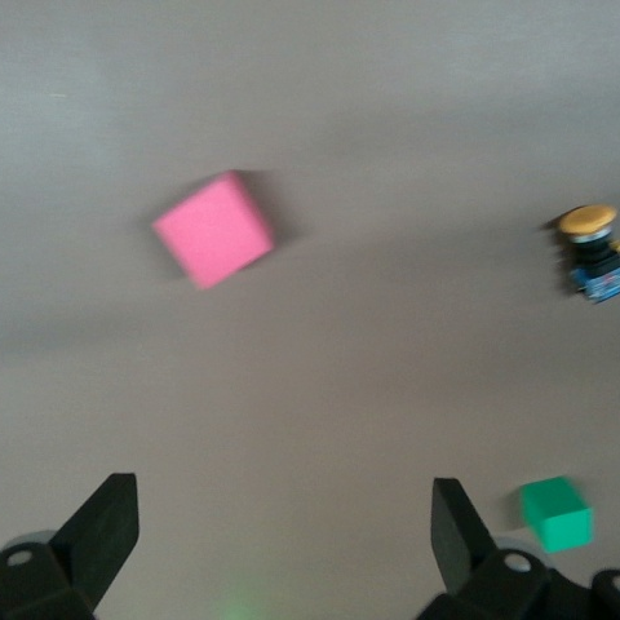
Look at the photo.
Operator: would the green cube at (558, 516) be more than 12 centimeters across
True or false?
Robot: false
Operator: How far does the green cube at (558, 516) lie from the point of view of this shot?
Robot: 19.9 inches
